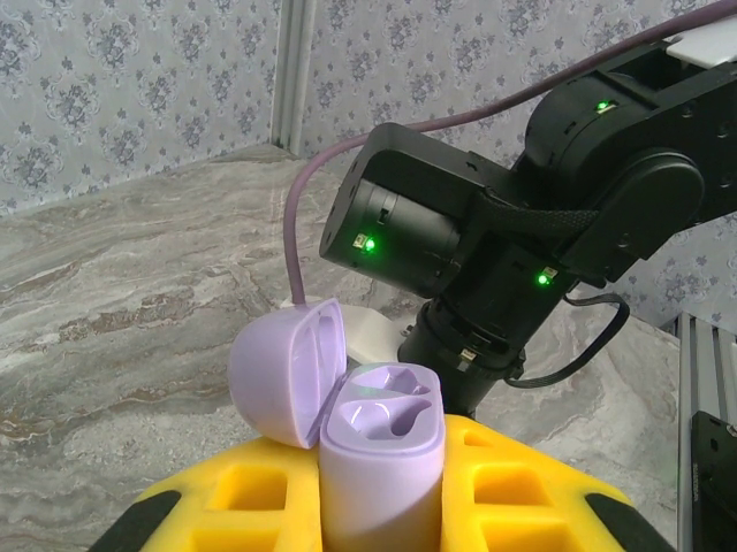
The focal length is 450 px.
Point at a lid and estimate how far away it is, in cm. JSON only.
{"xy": [288, 357], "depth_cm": 6.6}
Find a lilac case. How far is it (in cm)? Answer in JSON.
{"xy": [374, 416], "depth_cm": 7.5}
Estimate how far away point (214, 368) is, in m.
0.391
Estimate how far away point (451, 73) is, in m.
0.662
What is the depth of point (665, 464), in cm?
41.1
